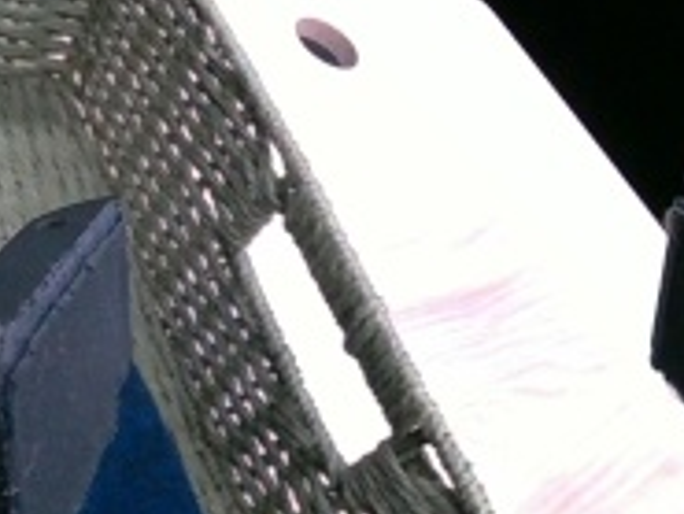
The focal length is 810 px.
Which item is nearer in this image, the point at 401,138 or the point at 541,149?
the point at 401,138

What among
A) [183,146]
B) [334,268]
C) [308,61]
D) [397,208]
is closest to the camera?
[334,268]

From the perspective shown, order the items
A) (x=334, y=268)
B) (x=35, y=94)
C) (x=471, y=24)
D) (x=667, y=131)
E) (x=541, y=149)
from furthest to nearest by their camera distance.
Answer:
1. (x=667, y=131)
2. (x=471, y=24)
3. (x=541, y=149)
4. (x=35, y=94)
5. (x=334, y=268)

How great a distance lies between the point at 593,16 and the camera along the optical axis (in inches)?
59.18

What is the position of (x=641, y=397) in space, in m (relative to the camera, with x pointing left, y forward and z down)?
(-0.181, 0.495, 0.084)

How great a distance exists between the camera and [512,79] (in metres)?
0.662

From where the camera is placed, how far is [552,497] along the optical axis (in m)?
0.404

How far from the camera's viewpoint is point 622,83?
1.461m

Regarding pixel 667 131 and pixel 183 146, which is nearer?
pixel 183 146

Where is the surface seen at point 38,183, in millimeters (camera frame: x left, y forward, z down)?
(128, 335, -31)

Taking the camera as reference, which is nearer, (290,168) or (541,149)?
(290,168)

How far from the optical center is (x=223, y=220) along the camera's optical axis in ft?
0.924

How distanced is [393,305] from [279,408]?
16.0 centimetres

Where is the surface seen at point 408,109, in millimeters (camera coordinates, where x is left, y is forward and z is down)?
(-45, 546, -102)

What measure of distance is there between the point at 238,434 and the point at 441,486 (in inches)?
3.78

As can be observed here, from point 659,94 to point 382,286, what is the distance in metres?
1.162

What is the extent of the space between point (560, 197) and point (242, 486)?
372mm

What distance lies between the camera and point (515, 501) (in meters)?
0.388

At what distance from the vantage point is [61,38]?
352 mm

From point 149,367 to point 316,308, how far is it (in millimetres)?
100

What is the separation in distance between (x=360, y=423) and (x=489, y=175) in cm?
24.7

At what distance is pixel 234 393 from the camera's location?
0.289m

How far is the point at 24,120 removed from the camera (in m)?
0.349
